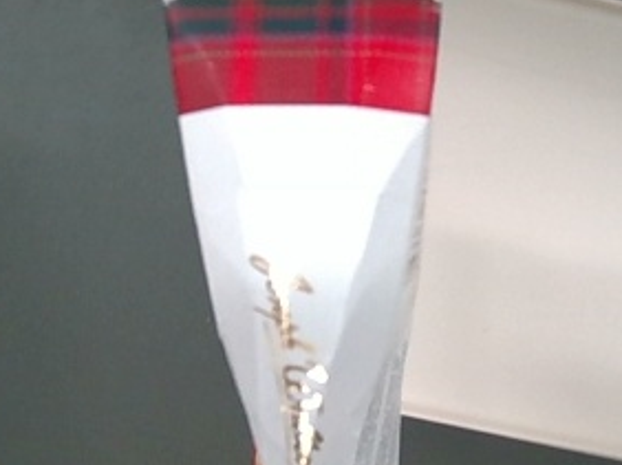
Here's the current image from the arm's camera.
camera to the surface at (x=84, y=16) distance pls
Its depth is about 20.0 inches.
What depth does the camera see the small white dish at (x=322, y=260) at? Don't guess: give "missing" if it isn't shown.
missing
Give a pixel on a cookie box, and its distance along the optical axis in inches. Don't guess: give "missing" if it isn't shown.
(x=309, y=232), 5.1 inches
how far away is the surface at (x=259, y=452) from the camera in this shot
Approximately 5.1 inches.
